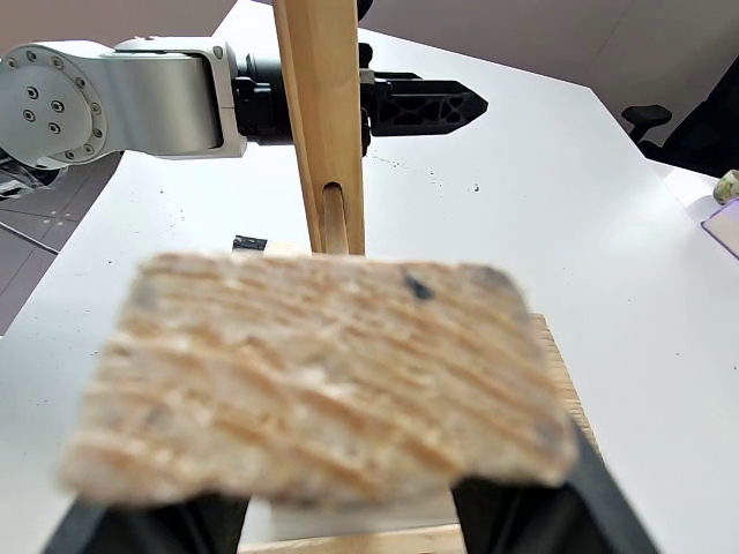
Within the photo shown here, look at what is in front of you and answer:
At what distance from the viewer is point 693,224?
51.4 cm

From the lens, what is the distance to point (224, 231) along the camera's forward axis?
1.095 ft

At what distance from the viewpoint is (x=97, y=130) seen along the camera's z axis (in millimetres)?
187

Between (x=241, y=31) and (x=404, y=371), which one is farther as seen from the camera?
(x=241, y=31)

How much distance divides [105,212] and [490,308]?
14.51 inches

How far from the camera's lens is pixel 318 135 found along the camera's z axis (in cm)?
13.3

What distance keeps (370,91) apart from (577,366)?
0.293 meters

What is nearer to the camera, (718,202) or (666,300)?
(666,300)

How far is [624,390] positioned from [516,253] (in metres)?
0.169

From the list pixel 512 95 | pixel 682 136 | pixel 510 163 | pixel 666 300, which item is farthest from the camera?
pixel 682 136

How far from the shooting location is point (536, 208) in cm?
45.9

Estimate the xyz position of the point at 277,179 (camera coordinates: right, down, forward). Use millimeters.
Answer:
(-90, -133, 393)

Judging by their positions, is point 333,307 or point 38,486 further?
point 38,486

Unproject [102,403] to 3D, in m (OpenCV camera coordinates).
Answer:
(-0.037, 0.015, 0.051)

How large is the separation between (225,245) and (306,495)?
0.307m

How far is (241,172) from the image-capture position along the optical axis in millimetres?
388

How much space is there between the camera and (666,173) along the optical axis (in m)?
0.598

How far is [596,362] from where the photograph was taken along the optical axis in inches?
13.01

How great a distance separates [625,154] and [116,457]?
0.793 m

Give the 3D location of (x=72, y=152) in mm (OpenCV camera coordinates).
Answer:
(-158, -80, 193)

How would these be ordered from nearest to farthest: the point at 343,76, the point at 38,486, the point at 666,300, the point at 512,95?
the point at 343,76 → the point at 38,486 → the point at 666,300 → the point at 512,95

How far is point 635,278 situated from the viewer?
415mm

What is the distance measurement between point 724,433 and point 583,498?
0.412 meters
